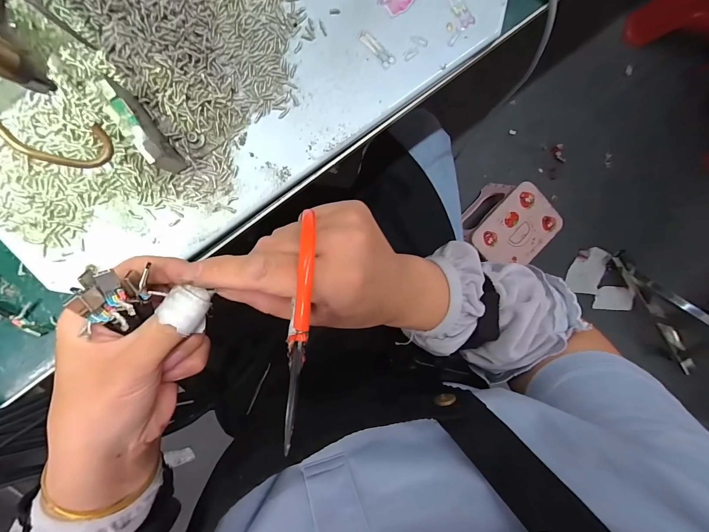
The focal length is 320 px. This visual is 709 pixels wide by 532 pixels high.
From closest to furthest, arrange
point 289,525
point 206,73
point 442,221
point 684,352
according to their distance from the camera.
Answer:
1. point 289,525
2. point 206,73
3. point 442,221
4. point 684,352

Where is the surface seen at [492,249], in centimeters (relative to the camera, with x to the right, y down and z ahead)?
(36.5, -4.4, 84.5)

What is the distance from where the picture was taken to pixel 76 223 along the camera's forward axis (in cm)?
21.1

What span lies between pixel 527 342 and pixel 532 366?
0.111 feet

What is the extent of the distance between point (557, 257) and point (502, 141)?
47.8 cm

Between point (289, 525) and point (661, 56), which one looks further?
point (661, 56)

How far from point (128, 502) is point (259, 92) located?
27.3 cm

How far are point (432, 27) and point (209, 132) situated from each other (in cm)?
17.2

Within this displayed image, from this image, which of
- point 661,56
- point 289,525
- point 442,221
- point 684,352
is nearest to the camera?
point 289,525

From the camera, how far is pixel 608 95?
985 millimetres

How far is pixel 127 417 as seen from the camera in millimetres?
160

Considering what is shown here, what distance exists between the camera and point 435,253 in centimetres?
25.3

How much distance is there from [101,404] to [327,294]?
0.392ft

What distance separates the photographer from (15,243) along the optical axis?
8.14 inches

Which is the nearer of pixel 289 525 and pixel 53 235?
pixel 289 525

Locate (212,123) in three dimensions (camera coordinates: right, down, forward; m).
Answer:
(-0.094, -0.095, 0.212)

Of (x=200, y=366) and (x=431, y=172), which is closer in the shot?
(x=200, y=366)

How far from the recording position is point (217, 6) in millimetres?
205

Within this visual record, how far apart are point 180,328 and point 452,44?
0.257 m

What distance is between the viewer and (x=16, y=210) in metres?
0.205

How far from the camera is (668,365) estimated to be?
1.125 meters

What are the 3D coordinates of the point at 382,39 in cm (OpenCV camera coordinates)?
(2.0, -15.9, 22.3)

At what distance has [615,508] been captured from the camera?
6.16 inches
